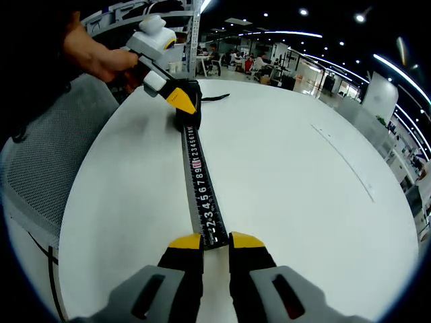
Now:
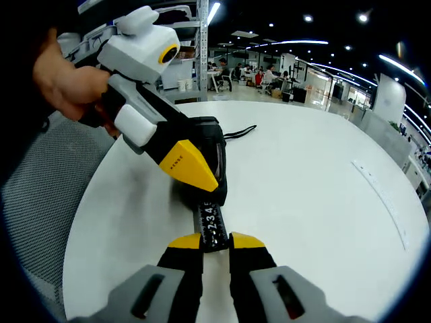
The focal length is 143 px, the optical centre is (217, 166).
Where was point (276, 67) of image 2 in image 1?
[267, 55]
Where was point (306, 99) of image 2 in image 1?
[295, 87]
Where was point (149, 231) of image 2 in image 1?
[150, 143]
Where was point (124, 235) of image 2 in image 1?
[132, 147]
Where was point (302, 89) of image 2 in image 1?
[291, 77]
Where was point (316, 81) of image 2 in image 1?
[307, 71]
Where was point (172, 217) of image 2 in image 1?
[166, 135]
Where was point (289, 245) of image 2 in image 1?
[241, 152]
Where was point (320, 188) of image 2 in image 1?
[272, 130]
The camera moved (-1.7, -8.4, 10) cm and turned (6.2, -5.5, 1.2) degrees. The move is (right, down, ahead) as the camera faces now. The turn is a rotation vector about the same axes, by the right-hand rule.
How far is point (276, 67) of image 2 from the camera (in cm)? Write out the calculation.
Match in image 1: (267, 55)
Lens distortion: too large to triangulate
Depth ≈ 439.3 cm
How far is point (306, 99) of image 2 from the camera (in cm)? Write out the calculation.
Match in image 1: (295, 87)
Lens distortion: too large to triangulate
Depth ≈ 376.4 cm
